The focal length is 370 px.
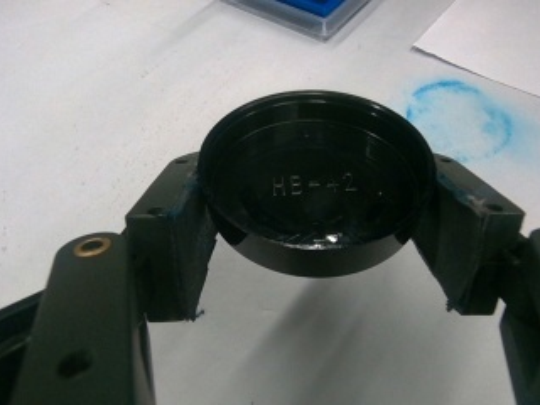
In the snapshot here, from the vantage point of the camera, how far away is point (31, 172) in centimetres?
18.6

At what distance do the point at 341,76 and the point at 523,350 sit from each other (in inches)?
6.06

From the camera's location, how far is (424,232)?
3.79 inches

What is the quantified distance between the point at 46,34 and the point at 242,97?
15.7 cm

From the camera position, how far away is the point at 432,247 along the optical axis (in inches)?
3.65

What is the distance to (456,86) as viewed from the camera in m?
0.17

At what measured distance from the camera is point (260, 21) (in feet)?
0.73

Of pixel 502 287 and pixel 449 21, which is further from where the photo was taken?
pixel 449 21

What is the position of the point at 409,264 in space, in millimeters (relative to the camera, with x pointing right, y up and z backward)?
(52, -23, -133)

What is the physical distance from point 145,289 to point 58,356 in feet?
0.09

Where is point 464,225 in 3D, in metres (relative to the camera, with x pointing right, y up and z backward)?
(0.043, -0.005, -0.078)

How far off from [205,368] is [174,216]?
0.243 feet

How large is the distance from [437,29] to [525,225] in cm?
12.1

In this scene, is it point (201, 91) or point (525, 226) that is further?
point (201, 91)

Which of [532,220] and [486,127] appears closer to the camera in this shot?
[532,220]

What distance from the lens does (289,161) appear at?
10.5 cm

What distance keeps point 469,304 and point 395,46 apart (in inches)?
6.25

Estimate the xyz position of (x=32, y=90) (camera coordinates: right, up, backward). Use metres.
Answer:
(-0.138, 0.066, -0.220)

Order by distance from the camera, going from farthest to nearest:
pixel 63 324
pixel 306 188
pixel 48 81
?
pixel 48 81
pixel 306 188
pixel 63 324

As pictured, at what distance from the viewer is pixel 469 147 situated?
0.506ft

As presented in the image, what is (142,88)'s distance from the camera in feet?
0.68

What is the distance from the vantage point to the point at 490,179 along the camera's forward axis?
14.5 centimetres

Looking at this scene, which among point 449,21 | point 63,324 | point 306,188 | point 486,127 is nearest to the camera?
point 63,324
